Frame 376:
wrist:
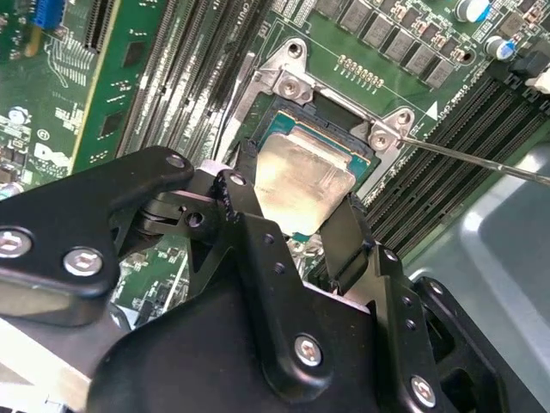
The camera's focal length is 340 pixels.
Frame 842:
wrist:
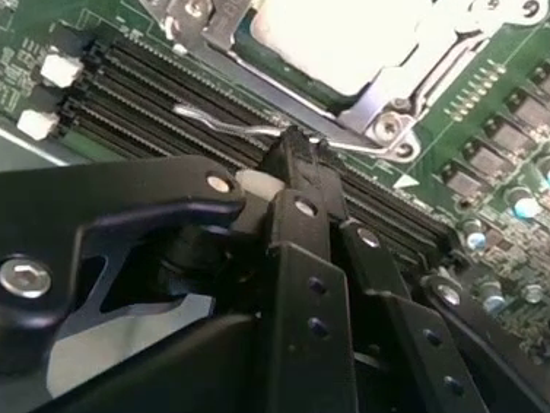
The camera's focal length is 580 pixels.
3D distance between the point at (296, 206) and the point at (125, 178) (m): 0.037
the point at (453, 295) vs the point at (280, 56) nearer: point at (453, 295)
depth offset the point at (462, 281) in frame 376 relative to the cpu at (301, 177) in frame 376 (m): 0.022
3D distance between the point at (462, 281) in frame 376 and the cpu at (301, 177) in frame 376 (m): 0.097
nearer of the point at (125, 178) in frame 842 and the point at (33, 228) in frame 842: point at (33, 228) in frame 842
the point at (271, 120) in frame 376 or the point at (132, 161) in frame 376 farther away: point at (271, 120) in frame 376
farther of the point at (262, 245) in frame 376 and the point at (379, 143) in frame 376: point at (379, 143) in frame 376
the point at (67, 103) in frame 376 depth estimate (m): 0.147
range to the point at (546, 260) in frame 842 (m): 0.219
